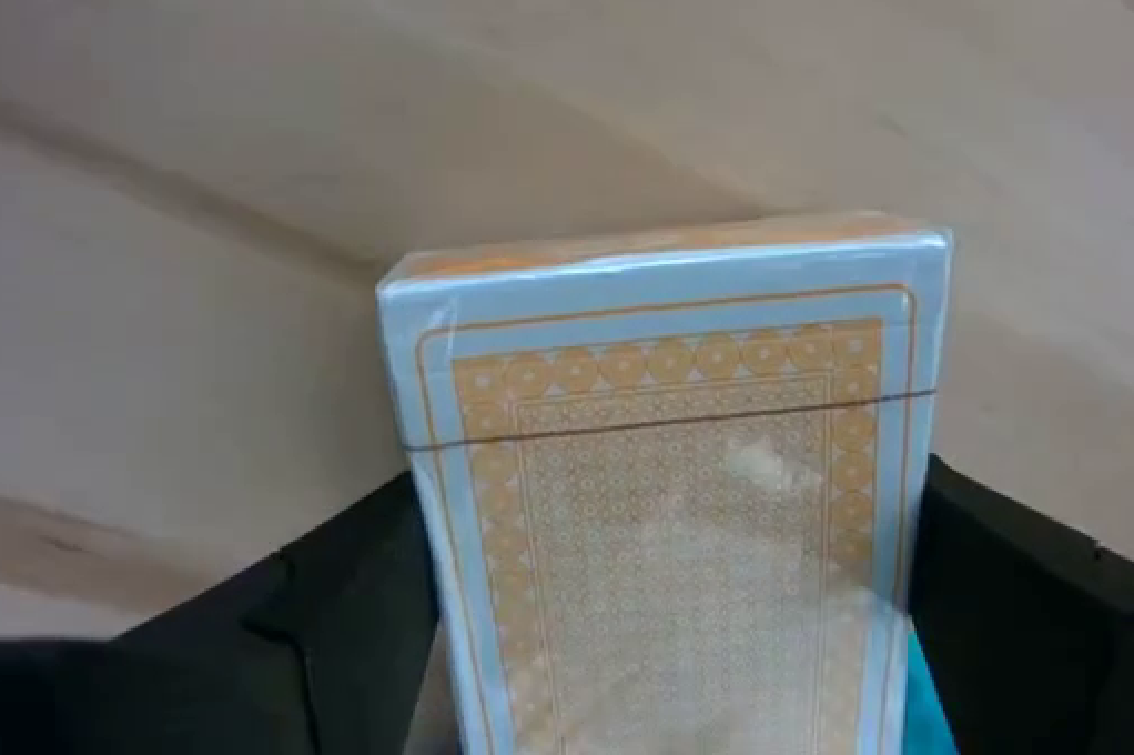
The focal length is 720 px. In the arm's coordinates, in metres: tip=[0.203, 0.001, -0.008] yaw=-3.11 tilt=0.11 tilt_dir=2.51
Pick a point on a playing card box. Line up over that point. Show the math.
Playing card box: at (669, 489)
Going straight down, the gripper lands at: (661, 487)
Offset right in the image ≈ -0.003 m
Offset up in the image ≈ 0.013 m
Image right, in the arm's axes = (cos(yaw), sin(yaw)) = (cos(-3.11), sin(-3.11)) = (-1.000, -0.032)
Image up, in the arm's axes = (-sin(yaw), cos(yaw)) = (0.032, -1.000)
Move = offset right × image right + offset up × image up = -0.003 × (-1.000, -0.032) + 0.013 × (0.032, -1.000) = (0.003, -0.013) m
New position = tip + move = (0.203, 0.001) + (0.003, -0.013) = (0.206, -0.012) m
Length of the move = √(0.003² + (-0.013)²) = 0.013 m
Lined up to begin with (within 0.02 m)? 0.013 < 0.02, so yes
